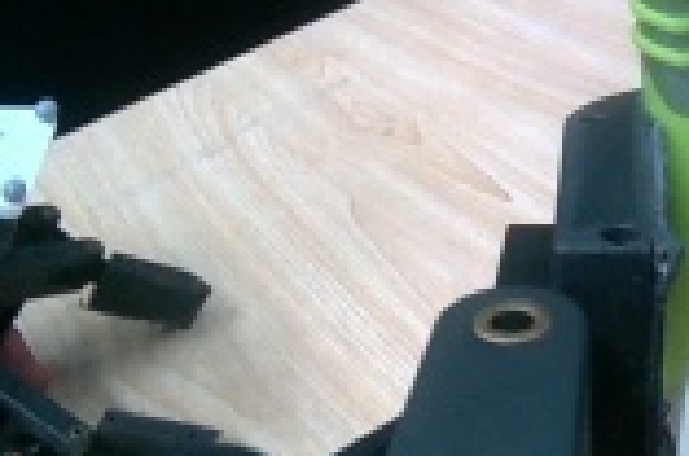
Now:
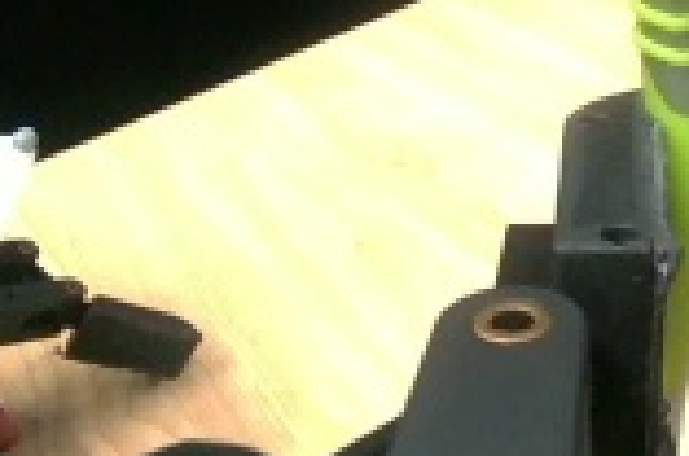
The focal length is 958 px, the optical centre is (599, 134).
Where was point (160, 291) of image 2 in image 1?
[170, 249]
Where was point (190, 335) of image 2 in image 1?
[200, 289]
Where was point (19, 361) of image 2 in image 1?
[45, 315]
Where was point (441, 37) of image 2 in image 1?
[427, 13]
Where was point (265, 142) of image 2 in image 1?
[264, 115]
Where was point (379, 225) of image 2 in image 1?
[373, 188]
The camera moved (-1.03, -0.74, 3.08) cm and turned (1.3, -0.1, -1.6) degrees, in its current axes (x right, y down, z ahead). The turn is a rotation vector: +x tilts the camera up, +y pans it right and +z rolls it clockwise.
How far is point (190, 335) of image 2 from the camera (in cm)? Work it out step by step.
Match in image 1: (200, 289)
Lens distortion: small
Corrected for the turn = (200, 289) rotated by (-1.3, 0.1, 1.6) degrees = (196, 300)
Shift in y = 300 - 335 = -35 px
Pixels from centre = 300 - 134 = 166 px
Depth = (focal length * move down - pixels from centre * move ahead) / shift = (958 * (-0.74) - 166 * 3.08) / (-35) = (-708.92 - 511.28) / (-35) = -1220.2 / (-35) = 34.9 cm
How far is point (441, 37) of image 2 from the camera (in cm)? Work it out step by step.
Match in image 1: (427, 13)
Lens distortion: small
Corrected for the turn = (427, 13) rotated by (-1.3, 0.1, 1.6) degrees = (432, 30)
Shift in x = 432 - 441 = -9 px, too small to triangulate
Estimated depth ≈ 58.0 cm
